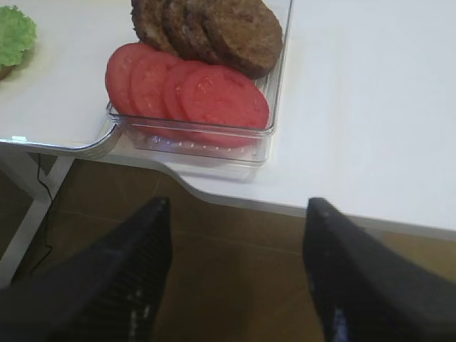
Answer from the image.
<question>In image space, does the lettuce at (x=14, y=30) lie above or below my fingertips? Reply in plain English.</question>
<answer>In the picture, the lettuce at (x=14, y=30) is above the fingertips.</answer>
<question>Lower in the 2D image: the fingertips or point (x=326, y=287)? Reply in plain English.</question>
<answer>In the 2D image, point (x=326, y=287) appears lower than the fingertips.</answer>
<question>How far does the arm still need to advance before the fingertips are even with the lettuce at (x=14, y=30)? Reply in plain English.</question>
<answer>The approach-axis offset between the TCP and the lettuce at (x=14, y=30) is 30.5 centimeters.</answer>
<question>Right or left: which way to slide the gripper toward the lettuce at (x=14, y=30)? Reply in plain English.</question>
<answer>With the gripper as reference, the lettuce at (x=14, y=30) sits to the left.</answer>
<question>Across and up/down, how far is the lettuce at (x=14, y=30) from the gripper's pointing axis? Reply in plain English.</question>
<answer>The sideways and vertical offset from the gripper's axis to the lettuce at (x=14, y=30) is 23.1 centimeters left and 3.9 centimeters up.</answer>
